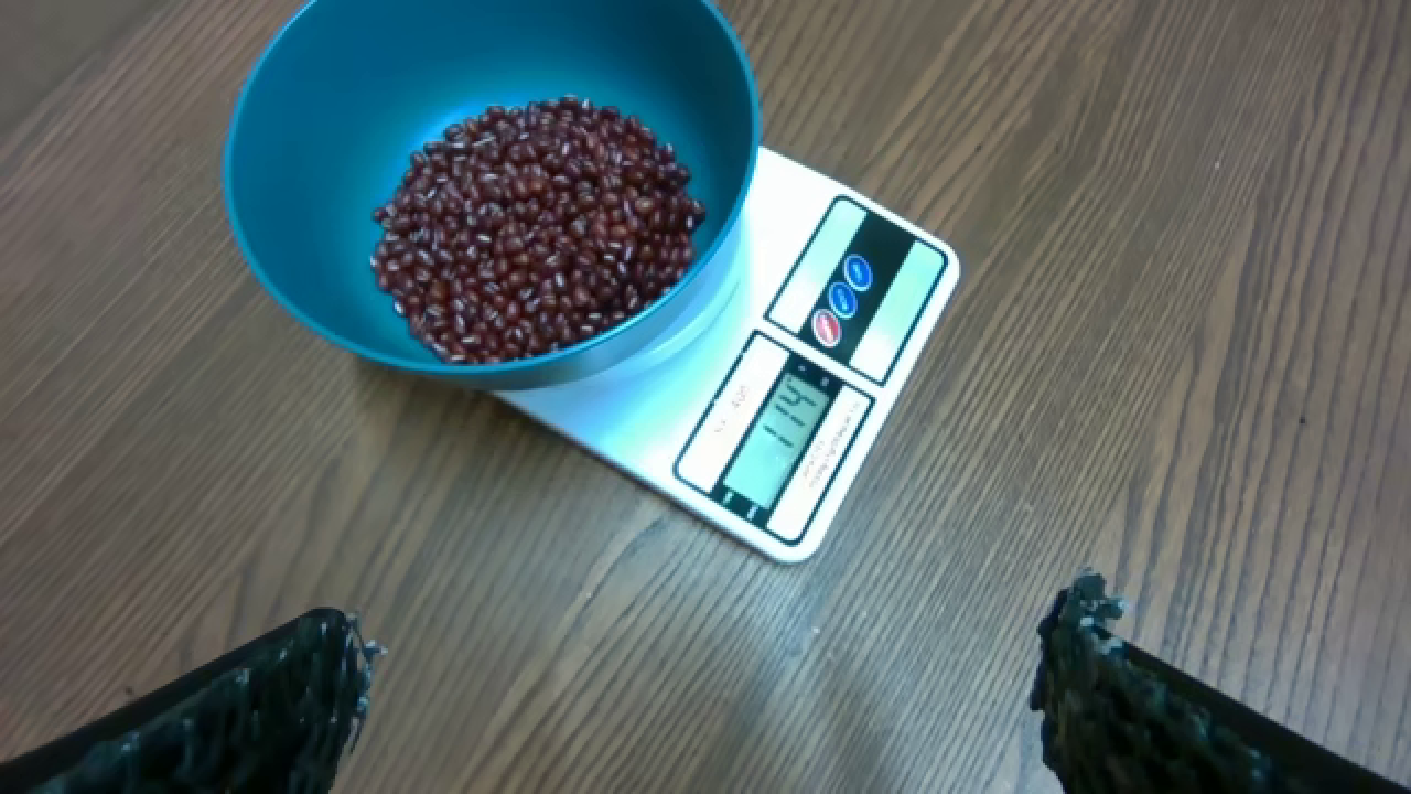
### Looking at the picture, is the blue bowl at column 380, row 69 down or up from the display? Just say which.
Up

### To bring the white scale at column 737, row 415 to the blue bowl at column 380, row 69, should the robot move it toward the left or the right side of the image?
Left

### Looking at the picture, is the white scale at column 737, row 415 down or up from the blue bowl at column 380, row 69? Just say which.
Down

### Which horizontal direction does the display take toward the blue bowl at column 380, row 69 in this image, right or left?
Left

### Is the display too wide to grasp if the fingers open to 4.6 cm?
No

